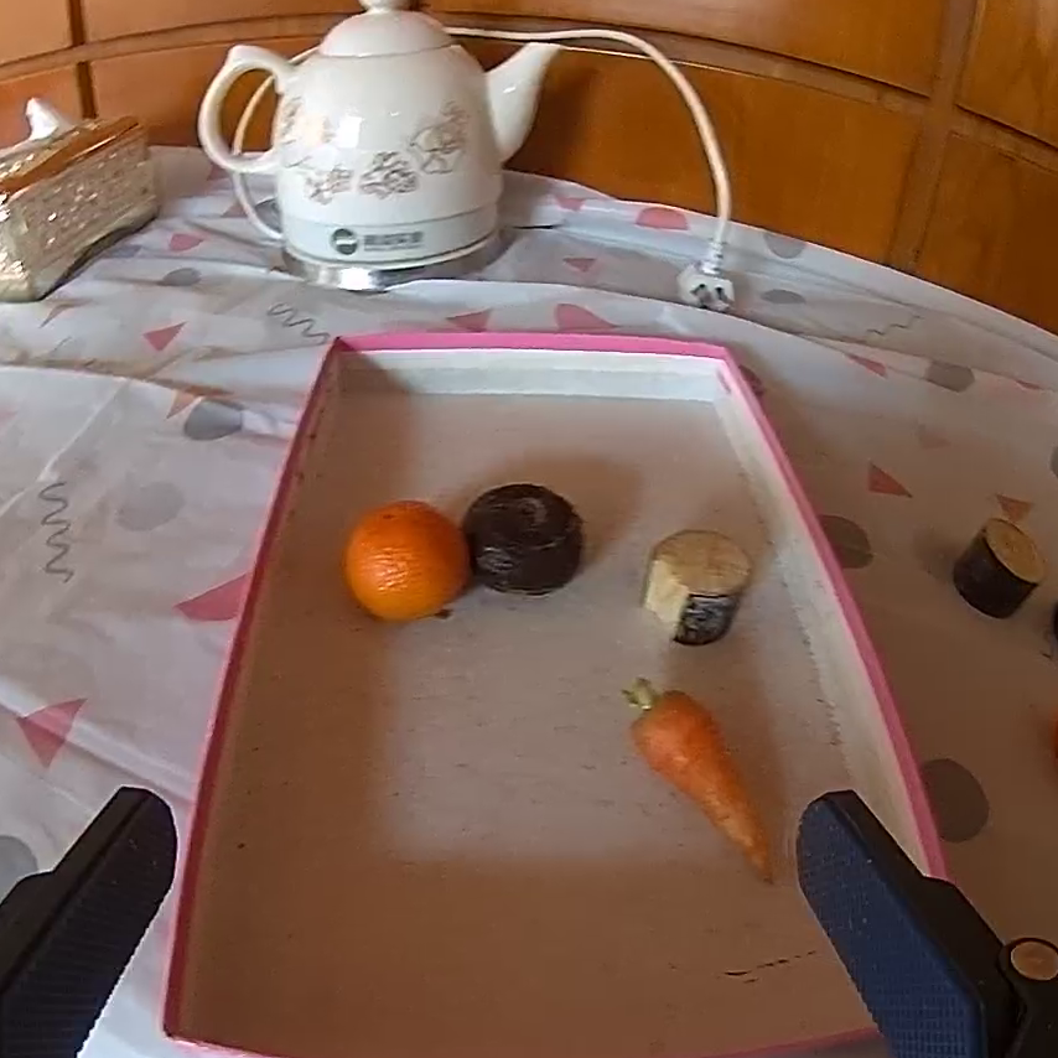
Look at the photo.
From the camera's viewpoint, the farther of the pink tray and the patterned tissue box is the patterned tissue box.
Comparing the white kettle and the carrot, the more distant object is the white kettle.
Side to side, the width of the dark round fruit is about 0.04 m.
The distance from the camera to the dark round fruit is 0.25 m.
